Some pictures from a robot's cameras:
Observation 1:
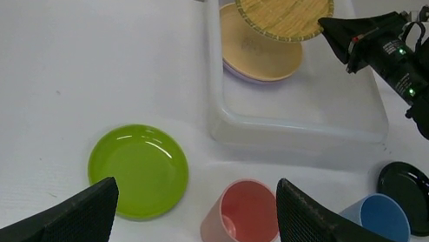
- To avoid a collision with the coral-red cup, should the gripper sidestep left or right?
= left
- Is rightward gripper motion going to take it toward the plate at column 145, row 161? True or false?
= False.
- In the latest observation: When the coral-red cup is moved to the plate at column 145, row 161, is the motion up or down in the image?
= up
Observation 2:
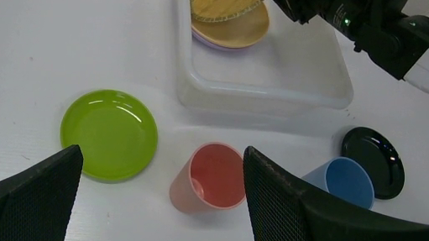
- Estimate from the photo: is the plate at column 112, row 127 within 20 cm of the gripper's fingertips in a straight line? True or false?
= False.
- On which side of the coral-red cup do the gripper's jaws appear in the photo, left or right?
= left
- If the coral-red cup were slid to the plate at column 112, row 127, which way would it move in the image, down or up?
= up
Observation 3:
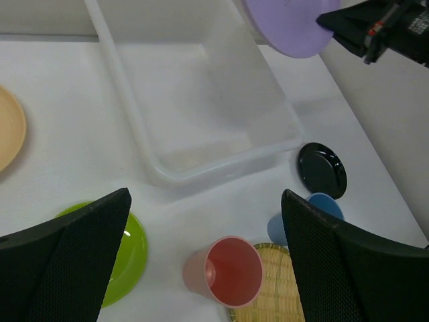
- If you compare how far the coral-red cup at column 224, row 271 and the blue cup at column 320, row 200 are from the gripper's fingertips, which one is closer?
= coral-red cup
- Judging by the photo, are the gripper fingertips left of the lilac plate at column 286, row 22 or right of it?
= left
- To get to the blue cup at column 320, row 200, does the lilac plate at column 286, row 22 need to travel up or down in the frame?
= down
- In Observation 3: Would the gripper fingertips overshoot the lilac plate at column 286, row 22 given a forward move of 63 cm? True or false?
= True.
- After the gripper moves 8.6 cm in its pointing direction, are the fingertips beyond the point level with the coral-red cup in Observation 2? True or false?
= False.
